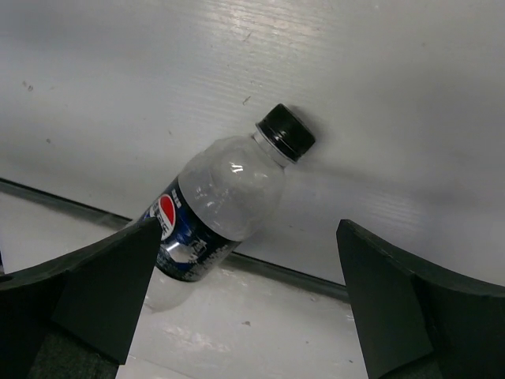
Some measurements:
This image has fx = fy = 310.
Q1. Would you say the dark cap is wider than 0.9 cm? Return a boolean.
A1. True

Q2. How far does the dark cap extend at its longest? Report lengths in cm. Digits only.
A2. 2.9

Q3. Estimate the distance between the camera and the dark cap. Report lengths in cm. Digits only.
A3. 16.5

